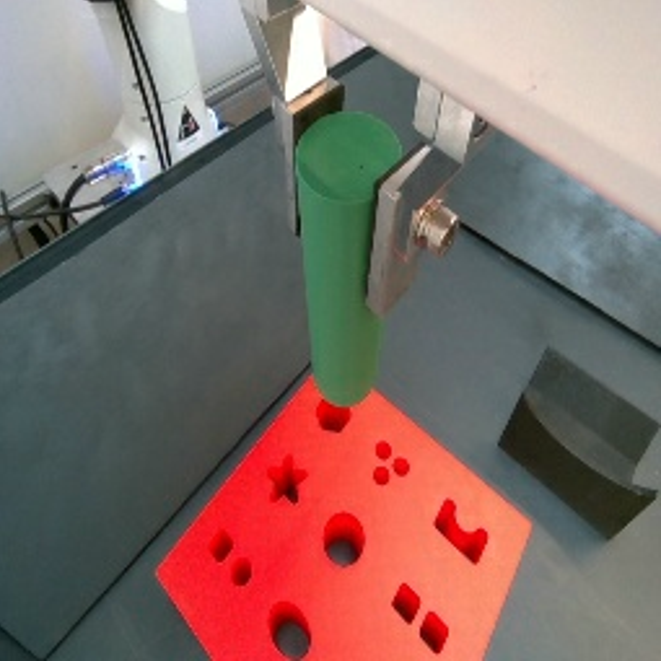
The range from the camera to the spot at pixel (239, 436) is 44.3 centimetres.
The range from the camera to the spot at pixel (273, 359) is 46.8 centimetres.
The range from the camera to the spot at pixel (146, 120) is 54.9 centimetres.
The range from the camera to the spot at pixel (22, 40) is 70.9 centimetres.
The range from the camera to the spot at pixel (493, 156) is 61.4 centimetres.
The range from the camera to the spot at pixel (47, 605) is 33.8 centimetres.
